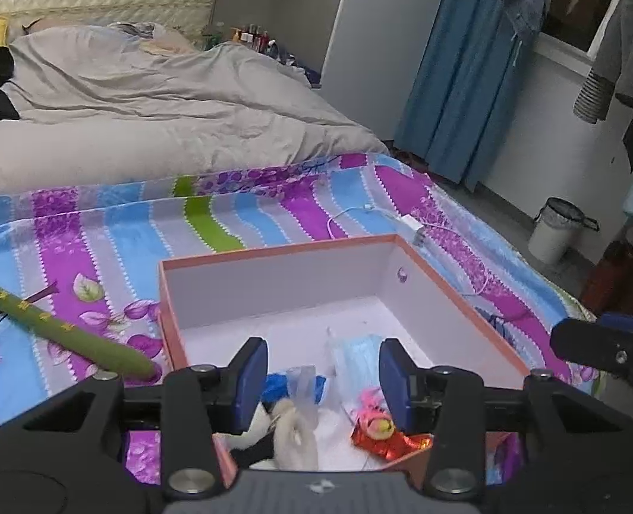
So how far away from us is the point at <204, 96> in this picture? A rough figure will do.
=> The point at <204, 96> sits about 102 centimeters away.
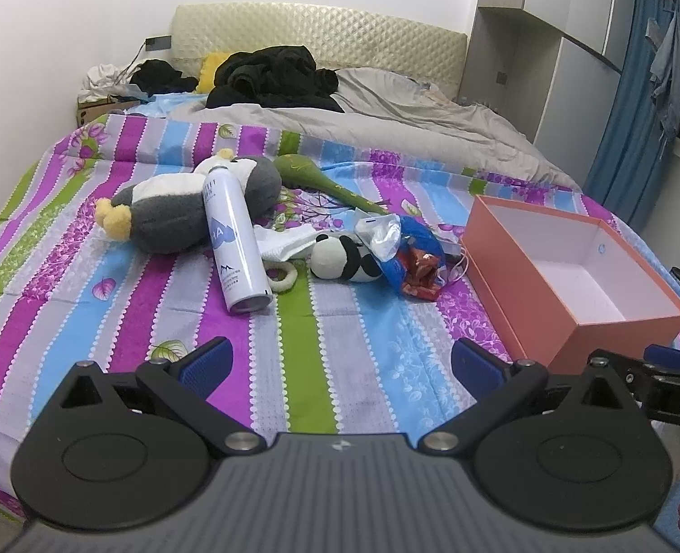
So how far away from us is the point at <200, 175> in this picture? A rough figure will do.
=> The point at <200, 175> sits about 48 centimeters away.
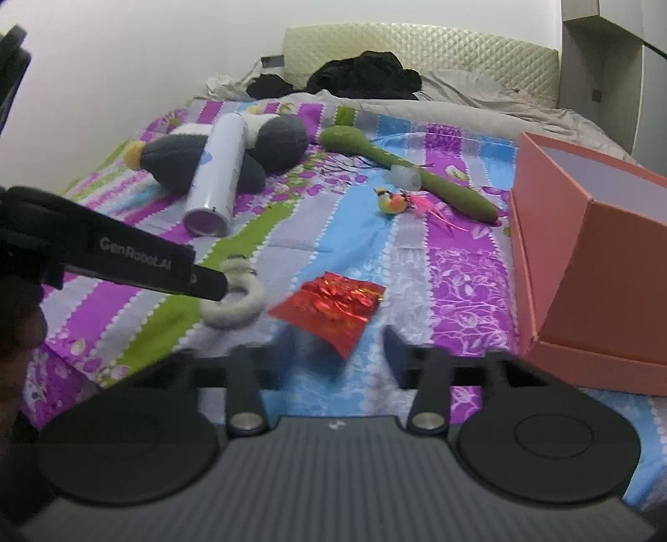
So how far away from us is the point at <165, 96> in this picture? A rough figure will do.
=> The point at <165, 96> sits about 138 centimeters away.
